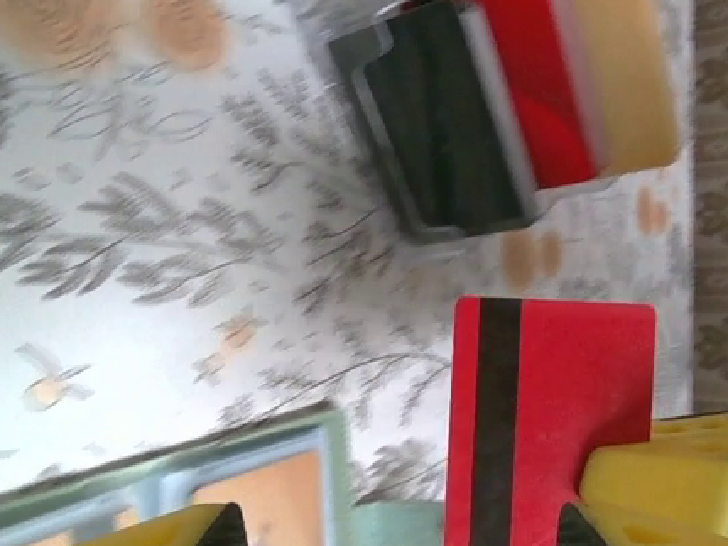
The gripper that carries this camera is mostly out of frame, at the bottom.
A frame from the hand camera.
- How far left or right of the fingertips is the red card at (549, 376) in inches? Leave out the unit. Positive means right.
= +1.6
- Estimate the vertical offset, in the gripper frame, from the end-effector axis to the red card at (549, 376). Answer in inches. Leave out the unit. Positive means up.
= -0.9
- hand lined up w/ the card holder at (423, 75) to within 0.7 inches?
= Nope.
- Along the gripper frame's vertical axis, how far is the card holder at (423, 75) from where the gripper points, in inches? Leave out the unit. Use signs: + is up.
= +1.5
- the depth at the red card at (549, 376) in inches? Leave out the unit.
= 6.8
